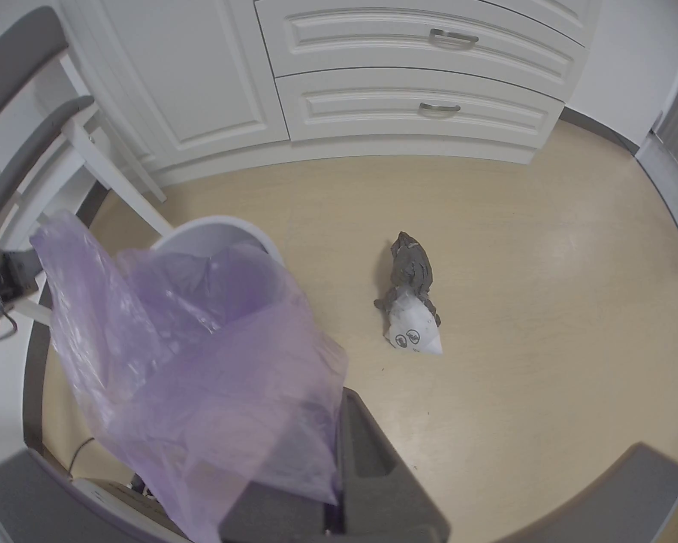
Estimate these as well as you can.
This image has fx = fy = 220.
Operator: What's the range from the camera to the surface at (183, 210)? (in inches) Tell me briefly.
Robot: Around 23.6 inches.
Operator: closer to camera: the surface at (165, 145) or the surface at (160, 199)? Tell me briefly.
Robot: The closer one is the surface at (165, 145).
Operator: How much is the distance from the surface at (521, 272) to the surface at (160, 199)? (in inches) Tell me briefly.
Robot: It's about 42.9 inches.
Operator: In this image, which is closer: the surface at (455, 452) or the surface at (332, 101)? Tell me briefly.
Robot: The surface at (455, 452) is closest.
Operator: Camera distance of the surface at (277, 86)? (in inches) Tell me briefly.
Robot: Its depth is about 16.6 inches.
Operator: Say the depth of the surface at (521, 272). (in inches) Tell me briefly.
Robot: 17.3 inches or so.
